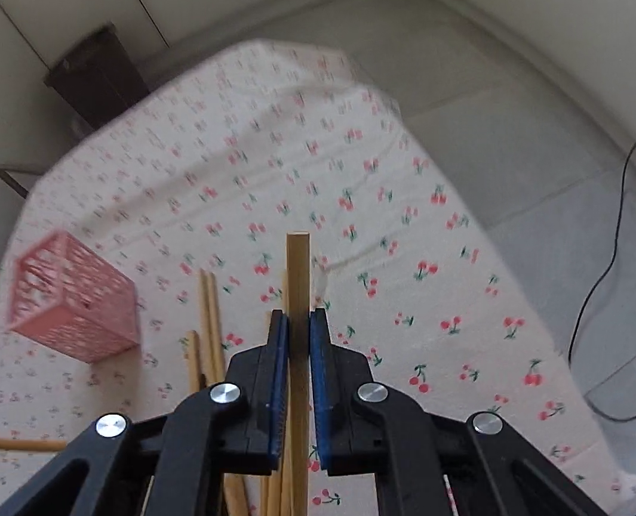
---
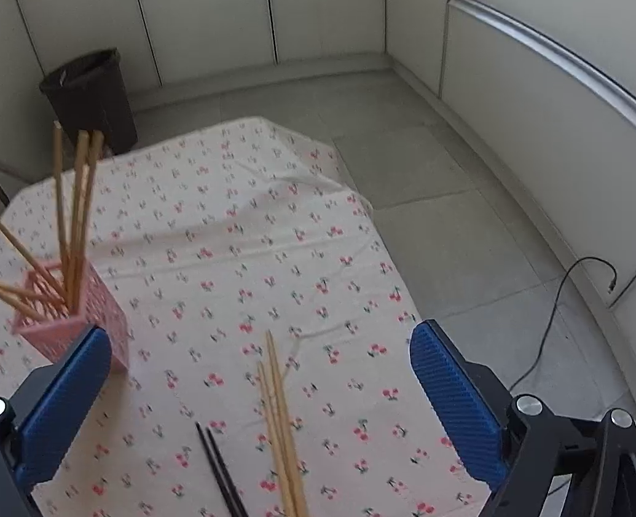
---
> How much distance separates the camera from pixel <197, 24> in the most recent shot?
About 96.8 centimetres
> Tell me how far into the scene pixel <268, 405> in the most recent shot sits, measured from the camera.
About 30.7 centimetres
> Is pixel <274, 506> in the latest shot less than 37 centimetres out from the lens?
Yes
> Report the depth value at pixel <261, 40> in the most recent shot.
About 107.5 centimetres
